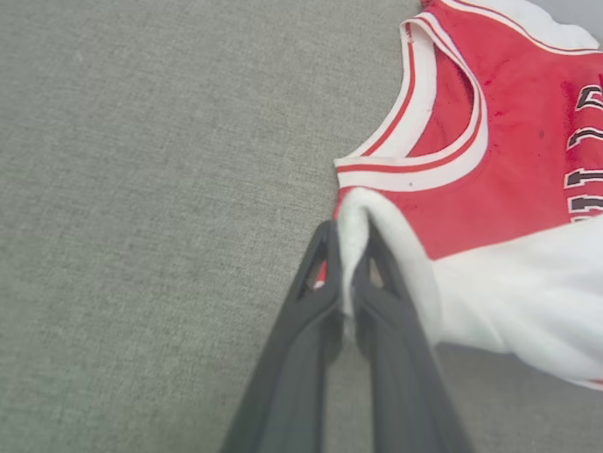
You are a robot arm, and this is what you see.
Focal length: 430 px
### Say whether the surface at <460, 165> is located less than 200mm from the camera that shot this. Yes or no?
No

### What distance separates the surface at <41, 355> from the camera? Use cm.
17.2cm

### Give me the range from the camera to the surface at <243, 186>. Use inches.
8.4in

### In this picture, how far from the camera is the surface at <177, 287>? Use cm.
18.8cm

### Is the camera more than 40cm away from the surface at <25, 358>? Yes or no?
No

